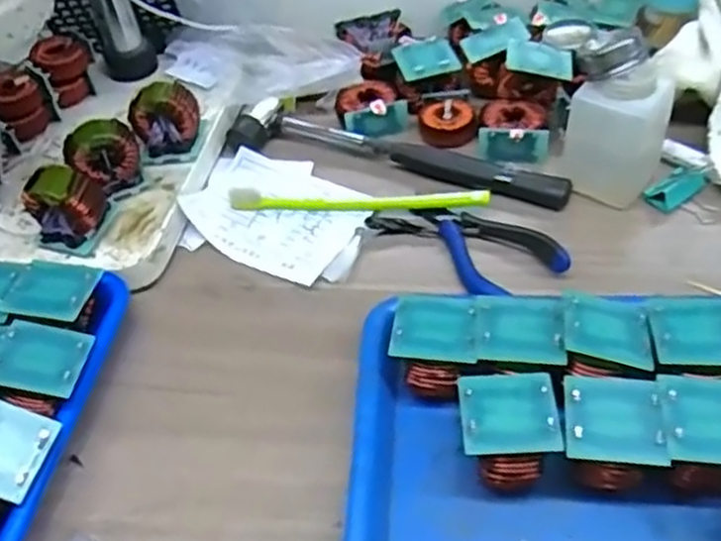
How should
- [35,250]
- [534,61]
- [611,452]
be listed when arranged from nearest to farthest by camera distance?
1. [611,452]
2. [35,250]
3. [534,61]

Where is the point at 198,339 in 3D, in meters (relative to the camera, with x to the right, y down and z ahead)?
(-0.105, 0.045, 0.484)

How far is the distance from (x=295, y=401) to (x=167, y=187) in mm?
197

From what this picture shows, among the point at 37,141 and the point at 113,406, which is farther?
the point at 37,141

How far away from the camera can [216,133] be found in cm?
59.7

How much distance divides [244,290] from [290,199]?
8.9 cm

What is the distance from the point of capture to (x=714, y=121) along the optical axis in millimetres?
532

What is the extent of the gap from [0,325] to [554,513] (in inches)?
13.14

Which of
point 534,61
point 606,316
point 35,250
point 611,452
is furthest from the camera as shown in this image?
point 534,61

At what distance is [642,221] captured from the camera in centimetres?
52.1

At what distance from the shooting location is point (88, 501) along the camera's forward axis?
1.344 feet

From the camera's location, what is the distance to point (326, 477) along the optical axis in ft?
1.371

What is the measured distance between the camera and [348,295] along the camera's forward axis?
1.623 ft

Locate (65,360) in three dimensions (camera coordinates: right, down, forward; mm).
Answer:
(-167, 51, 420)

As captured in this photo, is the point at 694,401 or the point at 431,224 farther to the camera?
the point at 431,224

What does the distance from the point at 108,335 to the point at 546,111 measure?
361 mm

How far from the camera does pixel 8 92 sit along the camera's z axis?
23.05 inches

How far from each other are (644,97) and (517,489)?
0.268 m

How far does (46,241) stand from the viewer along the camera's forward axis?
19.94 inches

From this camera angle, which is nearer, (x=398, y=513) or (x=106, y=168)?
(x=398, y=513)

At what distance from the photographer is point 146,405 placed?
0.451 m

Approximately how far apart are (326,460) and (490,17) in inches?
15.30

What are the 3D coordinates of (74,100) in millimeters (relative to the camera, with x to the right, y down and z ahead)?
(-241, -143, 627)
